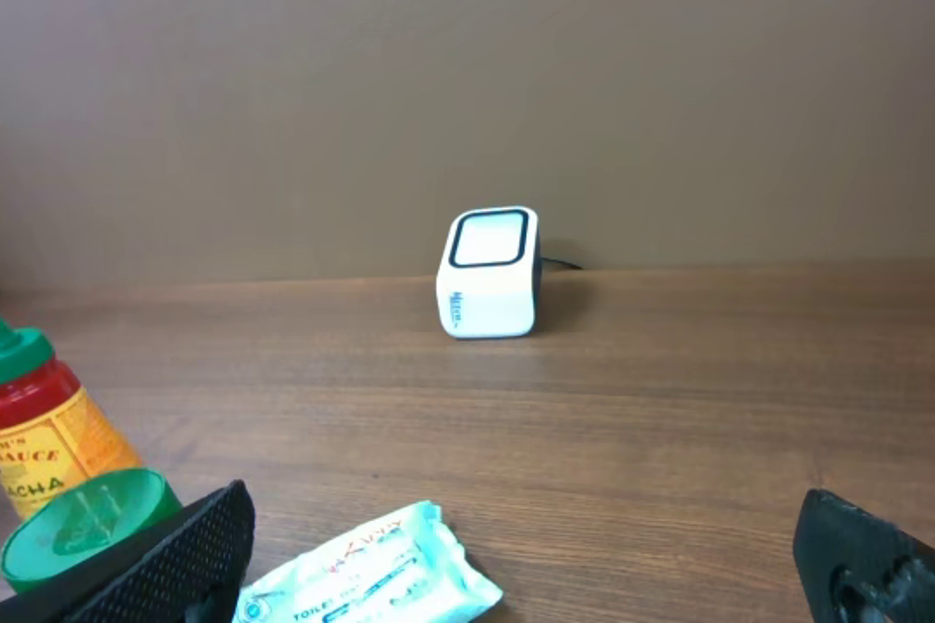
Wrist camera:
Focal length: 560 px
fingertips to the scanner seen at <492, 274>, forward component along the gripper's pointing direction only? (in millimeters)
roughly 397 mm
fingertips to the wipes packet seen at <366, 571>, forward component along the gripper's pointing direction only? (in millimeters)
roughly 122 mm
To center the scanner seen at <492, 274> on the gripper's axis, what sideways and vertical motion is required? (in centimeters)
left 3.1 cm; down 10.8 cm
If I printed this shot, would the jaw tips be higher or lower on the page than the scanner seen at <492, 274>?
lower
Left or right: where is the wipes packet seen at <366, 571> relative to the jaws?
left
